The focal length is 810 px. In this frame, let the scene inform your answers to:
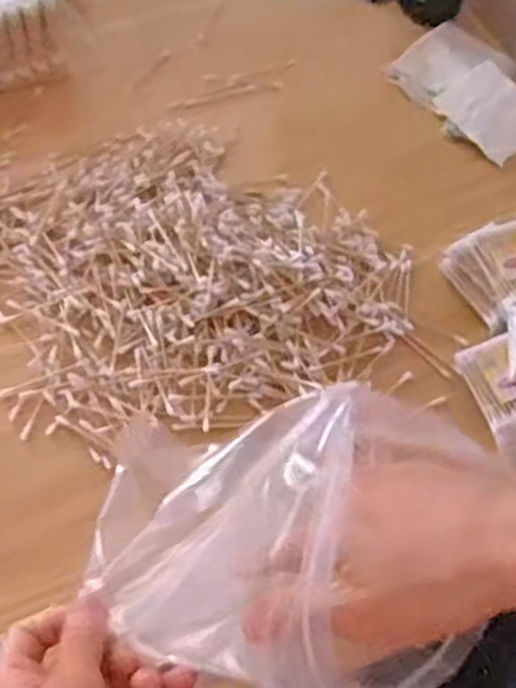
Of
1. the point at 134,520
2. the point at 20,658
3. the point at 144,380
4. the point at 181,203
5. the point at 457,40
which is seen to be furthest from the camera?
the point at 457,40

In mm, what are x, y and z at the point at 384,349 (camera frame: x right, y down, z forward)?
(96, 7, 623)

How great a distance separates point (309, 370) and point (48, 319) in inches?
7.69

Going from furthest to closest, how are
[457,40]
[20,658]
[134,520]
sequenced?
1. [457,40]
2. [134,520]
3. [20,658]

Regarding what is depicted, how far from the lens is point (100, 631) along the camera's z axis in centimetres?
35.3

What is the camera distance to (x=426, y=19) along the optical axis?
803 mm

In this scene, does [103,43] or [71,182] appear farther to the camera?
[103,43]

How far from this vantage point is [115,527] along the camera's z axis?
417 mm

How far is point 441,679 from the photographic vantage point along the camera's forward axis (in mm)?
325

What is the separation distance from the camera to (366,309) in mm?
632

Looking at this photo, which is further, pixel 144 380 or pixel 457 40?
pixel 457 40

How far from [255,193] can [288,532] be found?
43.2cm

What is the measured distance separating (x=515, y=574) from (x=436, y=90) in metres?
0.569

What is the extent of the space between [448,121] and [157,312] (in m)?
0.320

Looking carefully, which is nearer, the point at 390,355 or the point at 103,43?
the point at 390,355

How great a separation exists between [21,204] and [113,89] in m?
0.162

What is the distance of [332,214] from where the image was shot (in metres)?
0.680

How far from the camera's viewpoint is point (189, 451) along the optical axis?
0.451 m

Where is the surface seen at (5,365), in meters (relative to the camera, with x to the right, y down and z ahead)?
(-0.184, 0.018, 0.597)

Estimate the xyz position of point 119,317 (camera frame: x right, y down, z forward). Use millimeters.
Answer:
(-104, -17, 614)

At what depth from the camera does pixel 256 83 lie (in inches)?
30.92

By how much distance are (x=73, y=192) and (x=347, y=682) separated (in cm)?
49.3

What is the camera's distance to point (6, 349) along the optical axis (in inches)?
23.79
